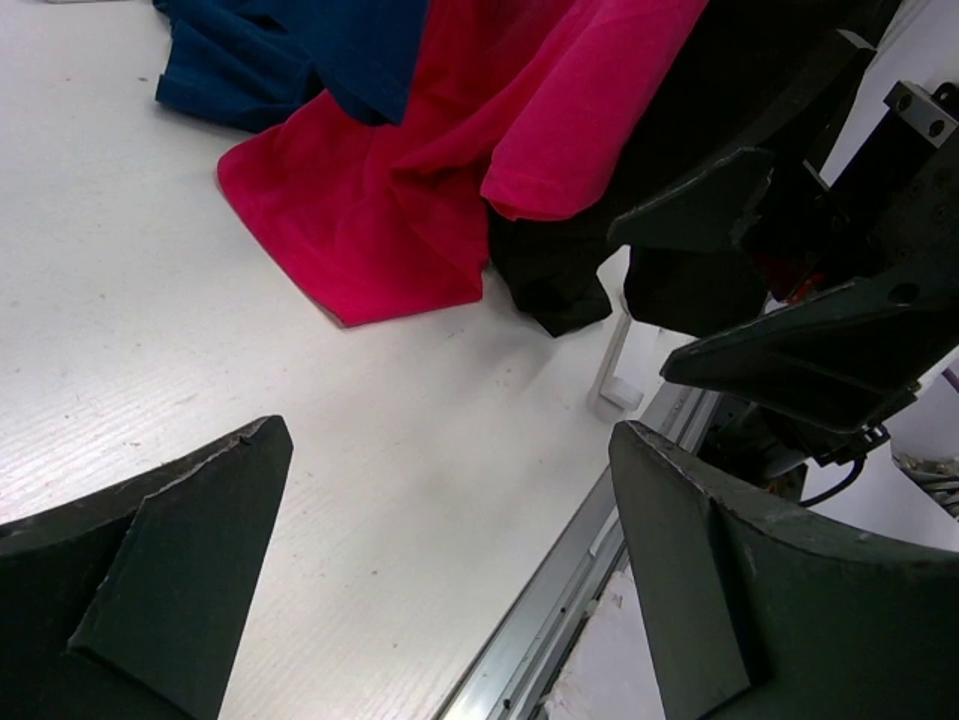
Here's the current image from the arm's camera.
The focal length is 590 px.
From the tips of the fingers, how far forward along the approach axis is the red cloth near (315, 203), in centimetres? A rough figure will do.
around 32 cm

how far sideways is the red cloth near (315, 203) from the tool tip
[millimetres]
120 mm left

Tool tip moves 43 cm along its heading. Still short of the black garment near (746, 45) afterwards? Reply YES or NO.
NO

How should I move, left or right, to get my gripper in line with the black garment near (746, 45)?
right

